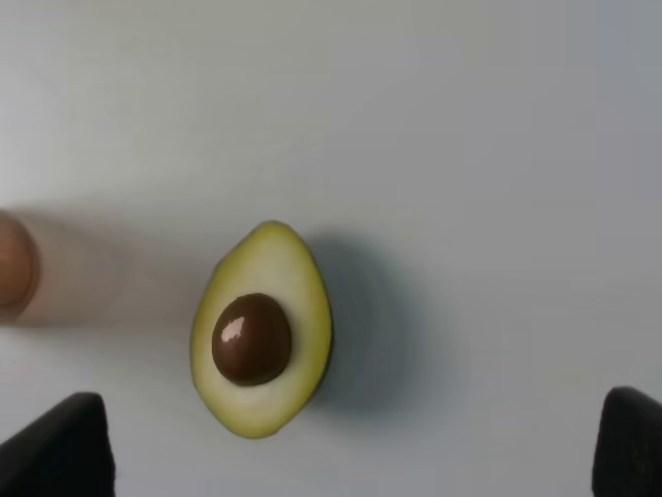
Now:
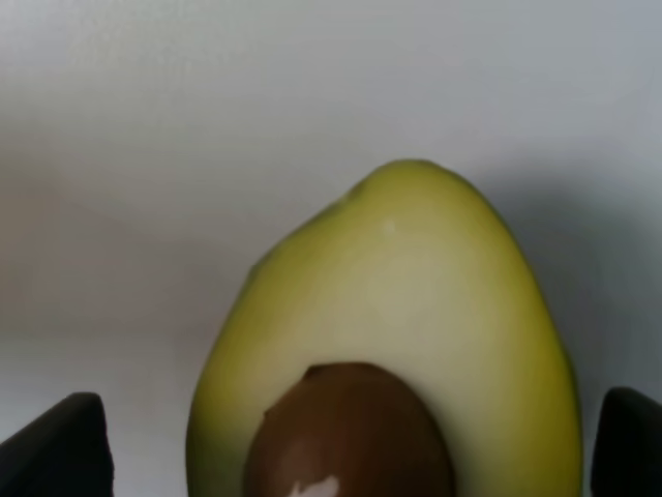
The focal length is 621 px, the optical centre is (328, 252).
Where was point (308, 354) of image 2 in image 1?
[237, 293]
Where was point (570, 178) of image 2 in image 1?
[340, 231]
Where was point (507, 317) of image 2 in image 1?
[305, 268]
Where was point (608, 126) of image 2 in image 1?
[351, 211]
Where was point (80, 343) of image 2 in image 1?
[136, 326]
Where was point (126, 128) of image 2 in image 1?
[164, 224]
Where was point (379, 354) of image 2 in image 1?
[262, 289]
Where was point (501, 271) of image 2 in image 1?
[303, 254]
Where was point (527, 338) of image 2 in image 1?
[312, 275]
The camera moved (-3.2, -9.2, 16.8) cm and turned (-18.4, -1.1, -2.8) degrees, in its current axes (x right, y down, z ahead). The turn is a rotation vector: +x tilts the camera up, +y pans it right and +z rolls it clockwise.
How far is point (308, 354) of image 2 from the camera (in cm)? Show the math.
Same point in image 1: (237, 293)
Lens distortion: small
Without the rotation = (237, 293) rotated by (18.4, 1.1, 2.8) degrees = (250, 86)
Disparity in y = 86 - 354 = -268 px
Pixels from centre = 86 - 252 = -166 px
Depth = (focal length * move down - pixels from centre * move ahead) / disparity = (621 * (-9.2) - (-166) * 16.8) / (-268) = (-5713.2 - (-2788.8)) / (-268) = -2924.4 / (-268) = 10.9 cm
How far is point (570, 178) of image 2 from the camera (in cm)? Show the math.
Same point in image 1: (340, 231)
Lens distortion: small
Without the rotation = (340, 231) rotated by (18.4, 1.1, 2.8) degrees = (359, 23)
Disparity in x = 359 - 570 = -211 px
Pixels from centre = 359 - 328 = 31 px
Depth = (focal length * move right - pixels from centre * move ahead) / disparity = (621 * (-3.2) - 31 * 16.8) / (-211) = (-1987.2 - 520.8) / (-211) = -2508 / (-211) = 11.9 cm
